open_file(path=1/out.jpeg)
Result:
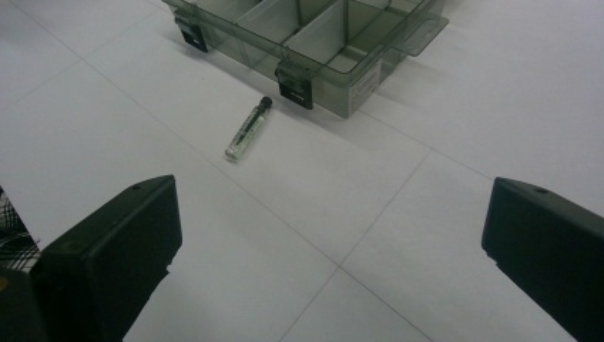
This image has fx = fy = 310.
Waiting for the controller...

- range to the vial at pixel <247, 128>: 21 cm.
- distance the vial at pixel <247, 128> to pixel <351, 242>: 10 cm.
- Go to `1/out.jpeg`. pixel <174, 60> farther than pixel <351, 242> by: 10 cm.
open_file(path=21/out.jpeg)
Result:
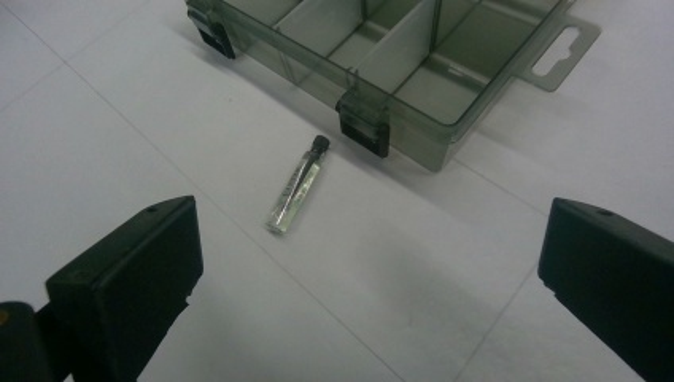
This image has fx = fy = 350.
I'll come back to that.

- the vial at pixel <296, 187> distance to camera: 17 cm.
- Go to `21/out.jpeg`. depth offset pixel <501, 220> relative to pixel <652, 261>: 9 cm.
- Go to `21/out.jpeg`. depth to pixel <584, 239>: 8 cm.
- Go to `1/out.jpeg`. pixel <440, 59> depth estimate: 23 cm.
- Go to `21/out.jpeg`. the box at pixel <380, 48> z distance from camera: 15 cm.
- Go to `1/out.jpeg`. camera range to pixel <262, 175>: 20 cm.
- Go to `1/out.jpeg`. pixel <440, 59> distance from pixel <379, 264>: 16 cm.
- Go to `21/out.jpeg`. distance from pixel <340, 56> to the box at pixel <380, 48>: 6 cm.
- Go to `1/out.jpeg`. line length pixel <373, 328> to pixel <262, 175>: 11 cm.
